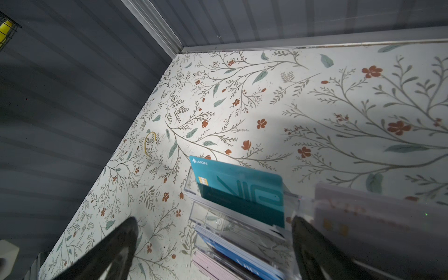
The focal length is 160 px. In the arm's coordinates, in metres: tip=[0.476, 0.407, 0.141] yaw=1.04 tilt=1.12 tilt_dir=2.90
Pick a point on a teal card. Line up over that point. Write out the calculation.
Teal card: pixel (243, 189)
Going straight down, the gripper lands at: (267, 234)
Error right in the picture ≈ 0.009 m (as if seen from straight overhead; perspective puts the point's pixel left of the landing spot)
Error up in the picture ≈ 0.026 m
Picture right, in the arm's axes = (cos(yaw), sin(yaw)) = (cos(1.04), sin(1.04)) = (0.506, 0.862)
Picture up, in the arm's axes = (-sin(yaw), cos(yaw)) = (-0.862, 0.506)
Move = error right × picture right + error up × picture up = 0.009 × (0.506, 0.862) + 0.026 × (-0.862, 0.506) = (-0.018, 0.021) m
New position = tip + move = (0.476, 0.407) + (-0.018, 0.021) = (0.458, 0.428) m
Length of the move = √((-0.018)² + 0.021²) = 0.028 m
Lined up already (within 0.02 m)? 0.028 ≥ 0.02, so no
